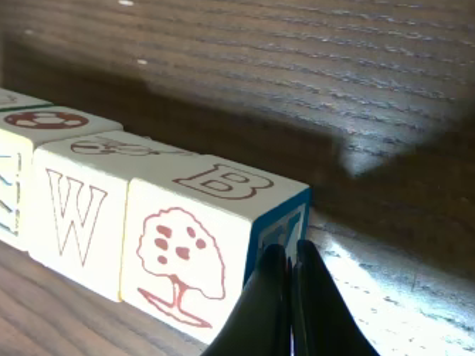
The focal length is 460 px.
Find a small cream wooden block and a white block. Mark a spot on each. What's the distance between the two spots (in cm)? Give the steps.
Small cream wooden block: pixel (4, 135), depth ≈ 11.4 cm
White block: pixel (85, 166), depth ≈ 10.2 cm
Gap in the image plane ≈ 2.6 cm
Depth gap = 11.4 - 10.2 = 1.2 cm
Total distance = √(gap in the image plane² + depth gap²) = √(2.6² + 1.2²) = 2.9 cm
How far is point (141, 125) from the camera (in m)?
0.133
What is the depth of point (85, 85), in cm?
14.2
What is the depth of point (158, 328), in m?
0.138
